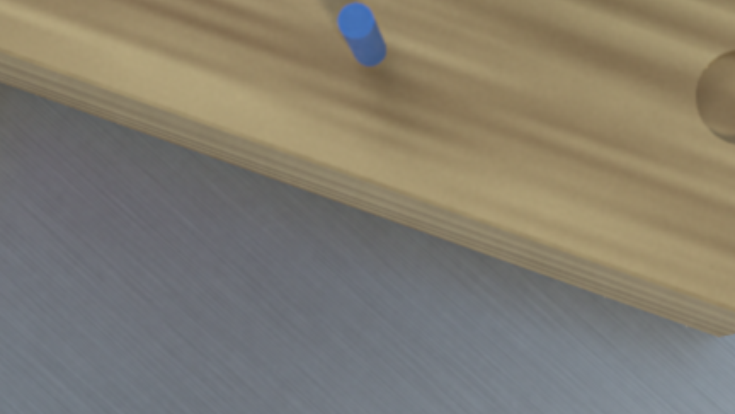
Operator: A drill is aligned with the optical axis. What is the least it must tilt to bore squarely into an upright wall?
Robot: About 83°
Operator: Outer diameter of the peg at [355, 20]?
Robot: About 0.4 cm
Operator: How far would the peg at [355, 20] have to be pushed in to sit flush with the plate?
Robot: About 1.9 cm
